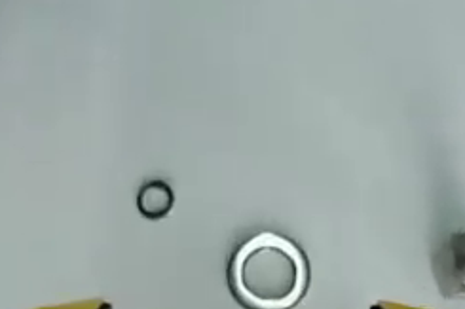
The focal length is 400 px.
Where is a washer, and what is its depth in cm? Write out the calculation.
Location: (268, 239)
Edges: (228, 272), (308, 272)
Span in pixels = 308 - 228 = 80 px
True span ≈ 3.4 cm
Distance = focal length × true span / span in pixels = 400 × 3.4 / 80 = 17.0 cm
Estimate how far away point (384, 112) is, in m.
0.192
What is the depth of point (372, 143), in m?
0.185
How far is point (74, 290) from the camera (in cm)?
16.3
